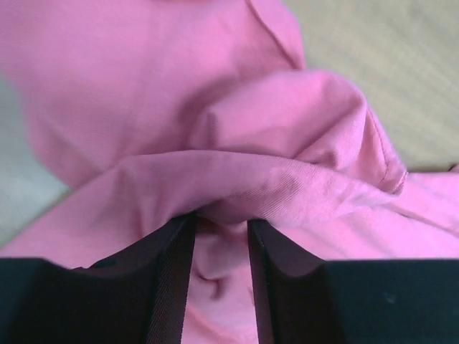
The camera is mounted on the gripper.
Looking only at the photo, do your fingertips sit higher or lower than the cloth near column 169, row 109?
lower

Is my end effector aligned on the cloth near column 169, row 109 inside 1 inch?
no

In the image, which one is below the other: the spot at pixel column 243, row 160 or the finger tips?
the finger tips

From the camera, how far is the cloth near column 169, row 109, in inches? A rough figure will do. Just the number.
6

